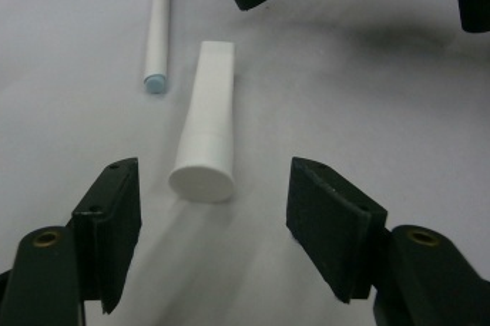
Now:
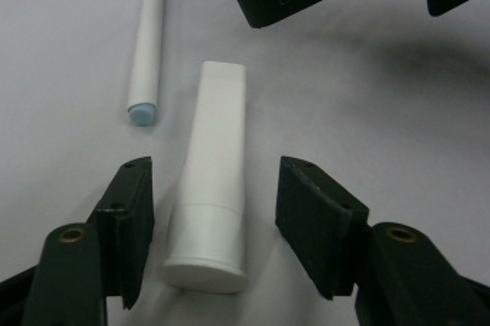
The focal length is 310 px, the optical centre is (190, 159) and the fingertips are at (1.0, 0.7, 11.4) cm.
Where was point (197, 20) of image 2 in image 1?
[198, 13]
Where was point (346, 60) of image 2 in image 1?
[322, 39]
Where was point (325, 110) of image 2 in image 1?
[304, 78]
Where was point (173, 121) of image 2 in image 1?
[180, 89]
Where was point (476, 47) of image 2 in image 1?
[433, 24]
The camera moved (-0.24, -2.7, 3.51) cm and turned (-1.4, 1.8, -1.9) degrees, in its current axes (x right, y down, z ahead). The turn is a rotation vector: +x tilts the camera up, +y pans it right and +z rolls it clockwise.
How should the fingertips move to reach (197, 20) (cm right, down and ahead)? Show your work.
Same point in image 1: (198, 13)
Lens distortion: small
Corrected for the turn = (198, 13) rotated by (1.4, -1.8, 1.9) degrees = (193, 4)
Shift in y = 4 - 20 = -16 px
Pixels from centre = 4 - 159 = -155 px
Depth = (focal length * move down - pixels from centre * move ahead) / shift = (310 * (-2.7) - (-155) * 3.51) / (-16) = (-837 - (-544.05)) / (-16) = -292.95 / (-16) = 18.3 cm
Right of the camera = (x - centre x) * depth / focal length = (197 - 190) * 18.3 / 310 = 0.4 cm
Down from the camera = (y - centre y) * depth / focal length = (20 - 159) * 18.3 / 310 = -8.2 cm
From the fingertips = (right, down, depth) - fingertips = (0.4, -8.2, 18.3) - (1.0, 0.7, 11.4) = (-0.6, -8.9, 6.9) cm
Would closing now pinch that exact spot? no
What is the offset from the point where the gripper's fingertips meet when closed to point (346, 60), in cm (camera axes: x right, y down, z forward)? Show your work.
Same point in image 1: (322, 39)
Lens distortion: small
Corrected for the turn = (322, 39) rotated by (1.4, -1.8, 1.9) degrees = (316, 36)
Shift in x = 316 - 346 = -30 px
Pixels from centre = 316 - 190 = 126 px
Depth = (focal length * move right - pixels from centre * move ahead) / shift = (310 * (-0.24) - 126 * 3.51) / (-30) = (-74.4 - 442.26) / (-30) = -516.66 / (-30) = 17.2 cm
Right of the camera = (x - centre x) * depth / focal length = (346 - 190) * 17.2 / 310 = 8.7 cm
Down from the camera = (y - centre y) * depth / focal length = (60 - 159) * 17.2 / 310 = -5.5 cm
From the fingertips = (right, down, depth) - fingertips = (8.7, -5.5, 17.2) - (1.0, 0.7, 11.4) = (7.7, -6.2, 5.8) cm
Would closing now pinch that exact spot? no
